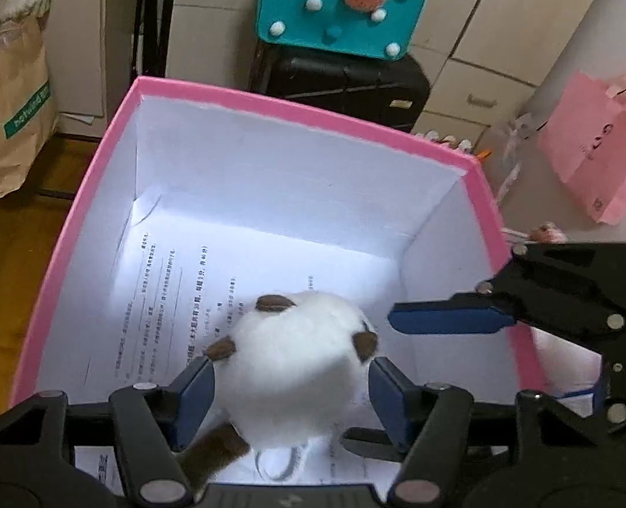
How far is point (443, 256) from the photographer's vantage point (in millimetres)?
266

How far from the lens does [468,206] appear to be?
9.79 inches

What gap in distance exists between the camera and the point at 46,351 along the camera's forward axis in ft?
0.413

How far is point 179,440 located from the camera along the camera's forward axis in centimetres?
10.1

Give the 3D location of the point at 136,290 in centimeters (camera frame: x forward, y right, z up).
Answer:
(24.9, -10.7, -2.2)

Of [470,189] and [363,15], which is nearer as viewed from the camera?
[470,189]

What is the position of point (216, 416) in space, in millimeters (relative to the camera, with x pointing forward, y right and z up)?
(217, -51, -87)

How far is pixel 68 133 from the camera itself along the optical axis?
1120 millimetres

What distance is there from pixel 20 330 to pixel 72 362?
2.844ft

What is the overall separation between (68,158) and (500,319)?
125.2cm

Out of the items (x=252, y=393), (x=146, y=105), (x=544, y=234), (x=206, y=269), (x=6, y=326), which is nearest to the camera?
(x=252, y=393)

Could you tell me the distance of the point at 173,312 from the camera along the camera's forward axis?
250mm

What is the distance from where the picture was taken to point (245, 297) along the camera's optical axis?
27.2 cm

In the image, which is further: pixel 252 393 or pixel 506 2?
pixel 506 2

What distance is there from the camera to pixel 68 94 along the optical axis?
3.337 ft

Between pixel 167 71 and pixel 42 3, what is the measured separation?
0.372 meters

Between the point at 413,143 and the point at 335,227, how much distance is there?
3.34 inches

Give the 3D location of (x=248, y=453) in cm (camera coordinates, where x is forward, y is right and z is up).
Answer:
(21.6, -3.4, -10.8)

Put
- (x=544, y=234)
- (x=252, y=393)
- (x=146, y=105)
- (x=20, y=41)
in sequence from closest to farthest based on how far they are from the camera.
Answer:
(x=252, y=393)
(x=146, y=105)
(x=544, y=234)
(x=20, y=41)

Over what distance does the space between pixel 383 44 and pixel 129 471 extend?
0.849 m

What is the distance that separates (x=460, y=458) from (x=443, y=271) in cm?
20.5

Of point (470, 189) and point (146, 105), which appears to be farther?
point (470, 189)

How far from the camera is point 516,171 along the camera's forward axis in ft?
3.810
